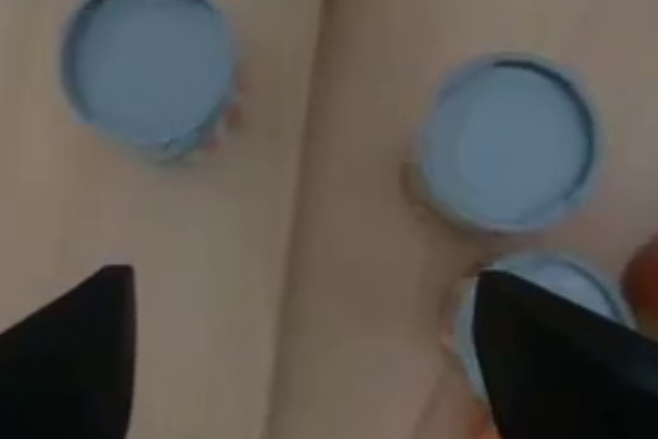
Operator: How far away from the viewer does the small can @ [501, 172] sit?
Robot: 27.8 centimetres.
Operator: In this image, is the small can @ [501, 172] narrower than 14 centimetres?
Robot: Yes.
